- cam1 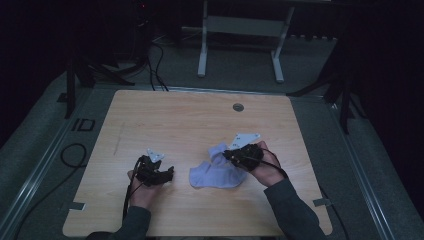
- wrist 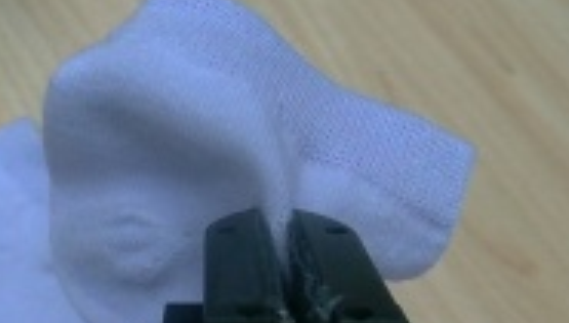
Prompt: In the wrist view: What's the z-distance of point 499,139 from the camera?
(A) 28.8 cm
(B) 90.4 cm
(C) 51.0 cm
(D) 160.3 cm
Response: A

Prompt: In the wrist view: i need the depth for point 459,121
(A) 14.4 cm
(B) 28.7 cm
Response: B

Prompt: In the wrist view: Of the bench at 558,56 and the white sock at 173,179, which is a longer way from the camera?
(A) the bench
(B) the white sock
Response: A

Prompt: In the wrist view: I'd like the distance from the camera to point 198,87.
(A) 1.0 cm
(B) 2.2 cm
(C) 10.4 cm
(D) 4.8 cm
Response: C

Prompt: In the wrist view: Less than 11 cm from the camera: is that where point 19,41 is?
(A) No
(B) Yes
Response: A

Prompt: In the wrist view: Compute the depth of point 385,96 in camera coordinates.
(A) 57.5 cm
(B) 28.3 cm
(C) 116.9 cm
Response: B

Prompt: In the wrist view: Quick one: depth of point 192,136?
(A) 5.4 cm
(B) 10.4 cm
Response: B

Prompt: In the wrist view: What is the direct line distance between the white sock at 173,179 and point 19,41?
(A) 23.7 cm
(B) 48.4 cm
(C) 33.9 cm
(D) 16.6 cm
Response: D

